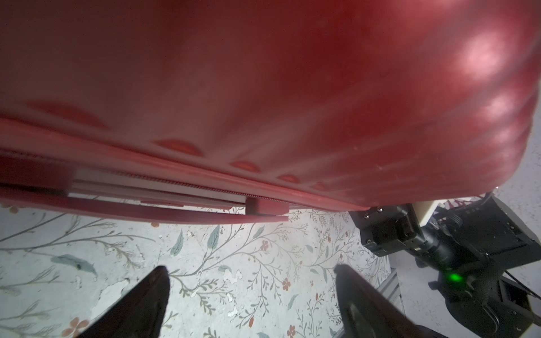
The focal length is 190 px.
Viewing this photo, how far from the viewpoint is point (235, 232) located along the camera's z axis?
261mm

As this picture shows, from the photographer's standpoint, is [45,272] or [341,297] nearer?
[341,297]

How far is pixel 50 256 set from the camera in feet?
0.49

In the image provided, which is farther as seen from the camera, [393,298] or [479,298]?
[393,298]

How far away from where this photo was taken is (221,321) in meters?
0.23

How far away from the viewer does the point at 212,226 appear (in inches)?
9.49

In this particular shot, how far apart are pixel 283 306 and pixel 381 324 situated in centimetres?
27.2

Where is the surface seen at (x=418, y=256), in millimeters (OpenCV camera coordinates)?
(222, 115, 259)

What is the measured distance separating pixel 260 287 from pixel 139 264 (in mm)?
162

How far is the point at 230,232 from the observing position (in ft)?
0.84

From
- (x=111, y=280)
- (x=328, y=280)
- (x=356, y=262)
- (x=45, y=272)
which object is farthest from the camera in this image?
(x=356, y=262)

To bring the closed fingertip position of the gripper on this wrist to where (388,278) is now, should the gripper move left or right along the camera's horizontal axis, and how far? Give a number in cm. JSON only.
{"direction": "right", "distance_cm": 39.2}

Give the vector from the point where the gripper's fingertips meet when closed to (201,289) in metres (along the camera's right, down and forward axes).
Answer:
(-0.064, 0.081, 0.123)

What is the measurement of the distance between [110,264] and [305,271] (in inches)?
11.27

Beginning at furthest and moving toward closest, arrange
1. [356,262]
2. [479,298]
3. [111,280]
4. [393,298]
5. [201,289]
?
[393,298] > [356,262] > [479,298] > [201,289] > [111,280]

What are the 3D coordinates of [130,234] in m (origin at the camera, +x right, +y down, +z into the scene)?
(-0.124, 0.061, 0.185)

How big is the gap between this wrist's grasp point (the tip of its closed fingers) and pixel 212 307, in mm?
172

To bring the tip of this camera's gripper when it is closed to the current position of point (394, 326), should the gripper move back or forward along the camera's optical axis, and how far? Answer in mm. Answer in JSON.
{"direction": "back", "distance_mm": 38}

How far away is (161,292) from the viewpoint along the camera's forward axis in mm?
86

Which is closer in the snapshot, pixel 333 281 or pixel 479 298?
pixel 479 298

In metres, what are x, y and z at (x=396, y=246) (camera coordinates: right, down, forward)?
(0.181, 0.095, 0.244)

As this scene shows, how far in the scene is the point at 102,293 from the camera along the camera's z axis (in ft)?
0.54

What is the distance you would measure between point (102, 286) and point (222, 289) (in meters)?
0.12

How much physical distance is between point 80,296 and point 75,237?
0.05m

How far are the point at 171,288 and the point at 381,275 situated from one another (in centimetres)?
57.0

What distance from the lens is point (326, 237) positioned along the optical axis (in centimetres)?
39.2

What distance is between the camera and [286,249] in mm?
314
